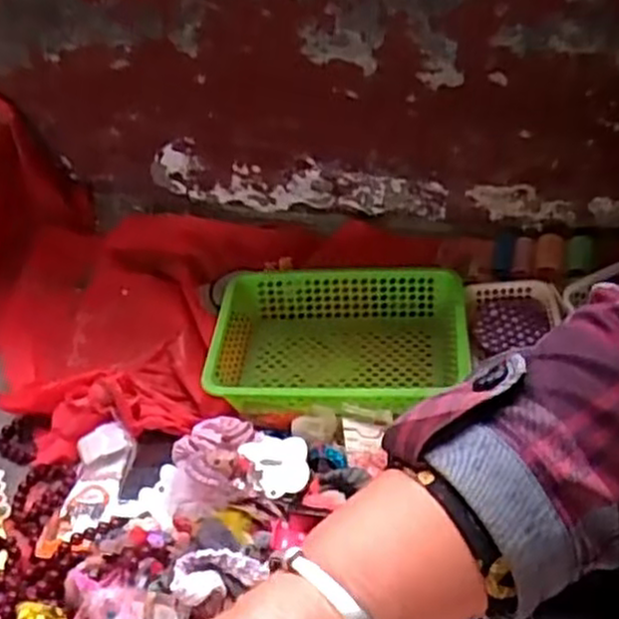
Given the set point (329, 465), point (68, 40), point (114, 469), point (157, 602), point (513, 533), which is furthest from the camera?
point (68, 40)

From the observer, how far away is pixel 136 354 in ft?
3.686

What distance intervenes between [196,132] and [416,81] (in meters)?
0.410

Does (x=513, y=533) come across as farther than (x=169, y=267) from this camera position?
No

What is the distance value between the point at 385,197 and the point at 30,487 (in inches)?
27.10

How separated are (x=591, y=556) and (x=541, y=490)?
42 millimetres

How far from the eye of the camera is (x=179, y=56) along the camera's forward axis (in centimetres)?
117.9

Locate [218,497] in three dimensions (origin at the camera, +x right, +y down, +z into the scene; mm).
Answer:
(-95, 201, 805)

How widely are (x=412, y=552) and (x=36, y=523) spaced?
2.585ft

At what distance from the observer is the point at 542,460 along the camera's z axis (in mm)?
295

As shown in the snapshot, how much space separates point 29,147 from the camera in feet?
4.457

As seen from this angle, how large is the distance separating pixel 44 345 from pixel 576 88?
2.807ft

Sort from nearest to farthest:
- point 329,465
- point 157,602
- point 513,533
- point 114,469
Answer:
point 513,533
point 157,602
point 329,465
point 114,469

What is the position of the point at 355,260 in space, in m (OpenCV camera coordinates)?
(0.077, -0.078, 1.252)

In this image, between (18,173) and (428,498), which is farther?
(18,173)

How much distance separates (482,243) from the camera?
117.1 centimetres

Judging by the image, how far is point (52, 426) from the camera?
1.025 meters

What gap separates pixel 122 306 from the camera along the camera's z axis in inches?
46.80

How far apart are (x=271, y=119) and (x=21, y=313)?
0.504 meters

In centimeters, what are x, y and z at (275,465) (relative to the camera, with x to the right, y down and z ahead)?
(-3.7, 17.6, 84.7)

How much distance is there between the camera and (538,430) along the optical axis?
30.3 cm

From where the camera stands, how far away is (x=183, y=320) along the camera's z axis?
1131mm

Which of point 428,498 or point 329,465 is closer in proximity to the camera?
point 428,498
